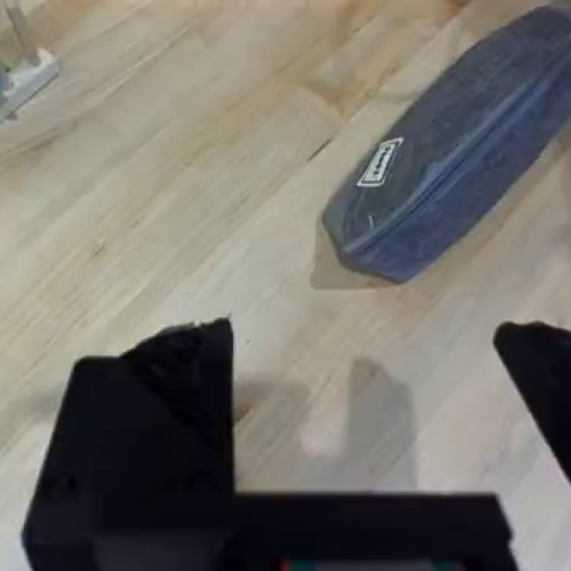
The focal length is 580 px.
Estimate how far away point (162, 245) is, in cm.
39.4
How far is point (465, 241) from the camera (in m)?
0.418
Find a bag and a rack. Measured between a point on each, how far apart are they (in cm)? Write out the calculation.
Bag: pixel (470, 143), depth ≈ 33.0 cm
Rack: pixel (2, 113), depth ≈ 40.0 cm
Gap across the image ≈ 29.8 cm
Depth gap = 40.0 - 33.0 = 7.0 cm
Distance = sqrt(gap across the image^2 + depth gap^2) = sqrt(29.8^2 + 7.0^2) = 30.6 cm
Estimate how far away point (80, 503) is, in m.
0.101
